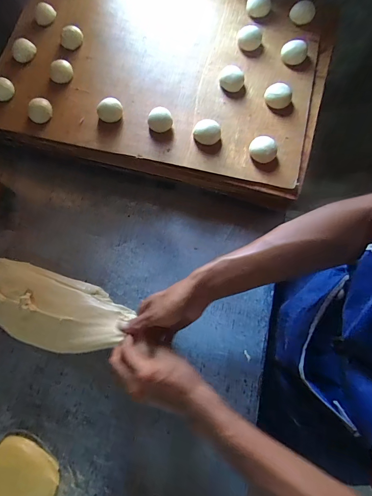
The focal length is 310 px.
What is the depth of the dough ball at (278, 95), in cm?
52.4
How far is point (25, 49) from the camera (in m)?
0.590
